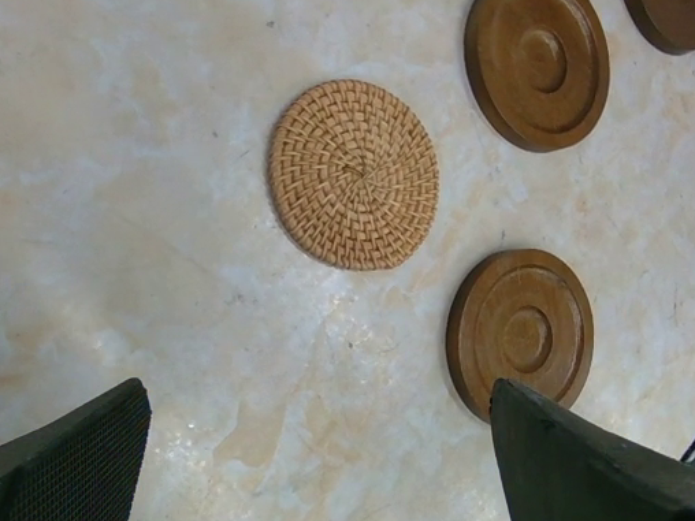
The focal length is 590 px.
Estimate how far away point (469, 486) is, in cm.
34.8
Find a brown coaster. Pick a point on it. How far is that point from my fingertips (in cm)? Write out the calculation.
Where the fingertips would meet: pixel (319, 395), depth: about 14.9 cm
Brown coaster: pixel (350, 155), depth: about 30.2 cm
Ahead = object depth - fingertip depth = 30.2 - 14.9 = 15.3 cm
Right of the fingertips: about 1.6 cm
Down from the fingertips: about -10.3 cm
Total distance = sqrt(ahead^2 + right^2 + down^2) = sqrt(15.3^2 + 1.6^2 + (-10.3)^2) = 18.5 cm
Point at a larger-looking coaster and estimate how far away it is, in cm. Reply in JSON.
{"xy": [520, 328], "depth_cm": 35.3}
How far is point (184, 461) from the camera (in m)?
0.27
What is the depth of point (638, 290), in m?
0.41
